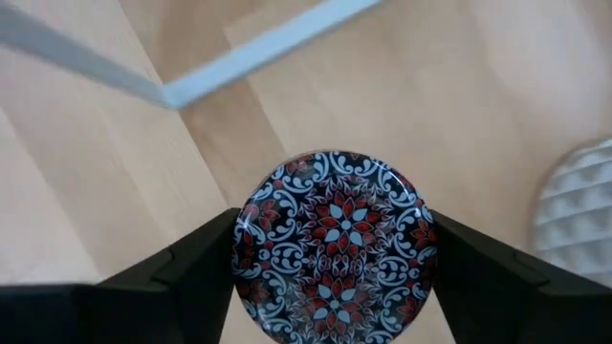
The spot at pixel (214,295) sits 3.1 inches from the camera.
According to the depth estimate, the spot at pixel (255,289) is 3.5 inches from the camera.
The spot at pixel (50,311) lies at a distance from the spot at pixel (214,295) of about 1.9 inches.
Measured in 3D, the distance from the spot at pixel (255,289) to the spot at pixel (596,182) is 8.0 inches.
